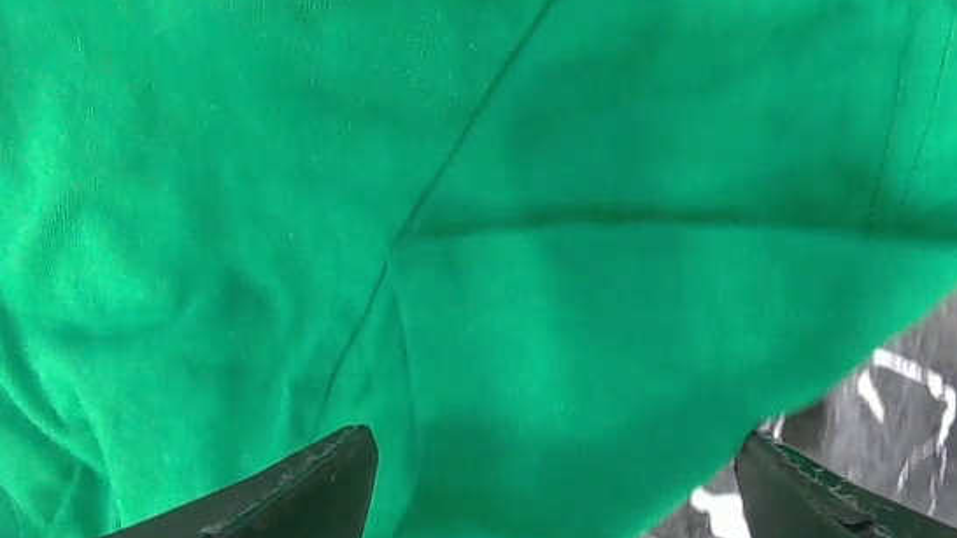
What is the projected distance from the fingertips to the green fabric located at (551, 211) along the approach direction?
3.1 centimetres in the pointing direction.

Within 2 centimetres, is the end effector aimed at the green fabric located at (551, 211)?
no

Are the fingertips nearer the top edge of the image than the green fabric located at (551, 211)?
No.

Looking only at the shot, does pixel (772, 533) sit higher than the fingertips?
No.

